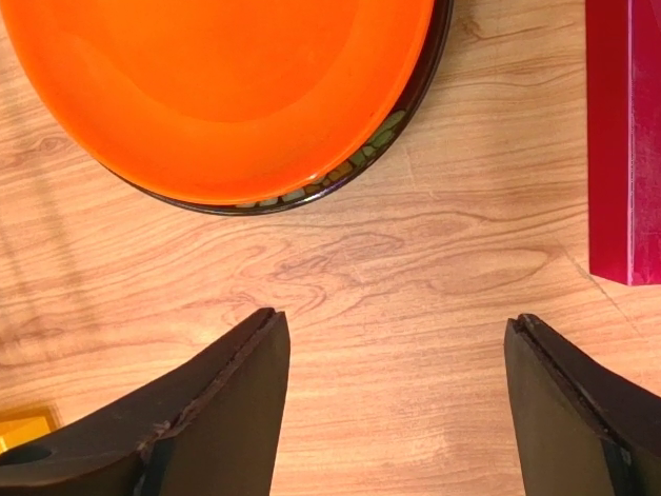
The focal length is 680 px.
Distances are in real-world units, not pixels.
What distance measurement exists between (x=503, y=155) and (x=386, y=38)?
0.182 ft

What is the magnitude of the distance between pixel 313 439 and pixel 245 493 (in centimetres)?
17.1

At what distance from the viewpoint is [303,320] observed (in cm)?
26.9

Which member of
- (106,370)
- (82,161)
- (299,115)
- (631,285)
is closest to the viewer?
(631,285)

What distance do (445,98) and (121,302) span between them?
161 mm

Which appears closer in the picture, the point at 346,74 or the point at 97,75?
the point at 346,74

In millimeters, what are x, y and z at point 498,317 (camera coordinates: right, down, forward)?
(61, 25, 242)

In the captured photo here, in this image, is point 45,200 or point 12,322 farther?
point 12,322

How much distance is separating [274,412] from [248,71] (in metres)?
0.136

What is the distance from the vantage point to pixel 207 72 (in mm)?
242

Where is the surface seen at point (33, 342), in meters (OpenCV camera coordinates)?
(-0.132, 0.042, 0.316)

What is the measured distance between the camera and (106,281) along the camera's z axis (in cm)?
29.5

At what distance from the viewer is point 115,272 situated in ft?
0.957

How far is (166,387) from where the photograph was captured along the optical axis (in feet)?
0.341

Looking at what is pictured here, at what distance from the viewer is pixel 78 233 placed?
29.3 centimetres

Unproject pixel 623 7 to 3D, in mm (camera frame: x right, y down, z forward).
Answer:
(87, -71, 193)

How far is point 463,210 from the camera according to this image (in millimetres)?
236

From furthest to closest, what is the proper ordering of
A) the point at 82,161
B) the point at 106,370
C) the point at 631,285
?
the point at 106,370, the point at 82,161, the point at 631,285

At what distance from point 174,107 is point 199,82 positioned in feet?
0.042

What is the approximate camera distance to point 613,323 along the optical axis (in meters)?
0.229

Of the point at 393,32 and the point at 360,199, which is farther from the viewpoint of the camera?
the point at 360,199

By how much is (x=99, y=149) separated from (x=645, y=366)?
0.671 feet

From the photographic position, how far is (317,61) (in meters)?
0.229
